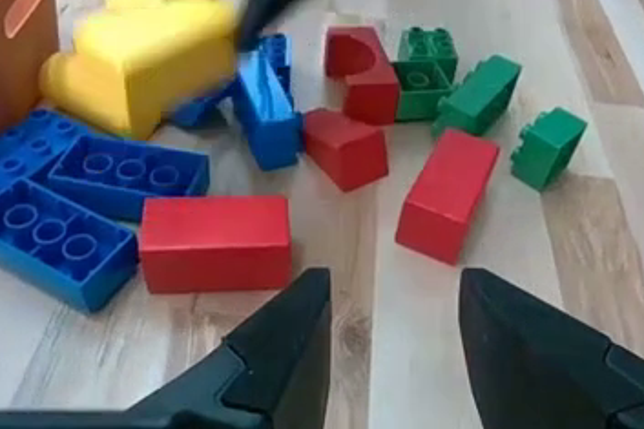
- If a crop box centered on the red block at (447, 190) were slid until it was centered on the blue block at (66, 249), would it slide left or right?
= left
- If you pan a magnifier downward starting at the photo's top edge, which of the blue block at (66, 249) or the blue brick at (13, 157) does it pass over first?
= the blue brick
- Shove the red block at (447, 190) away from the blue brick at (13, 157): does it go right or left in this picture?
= right
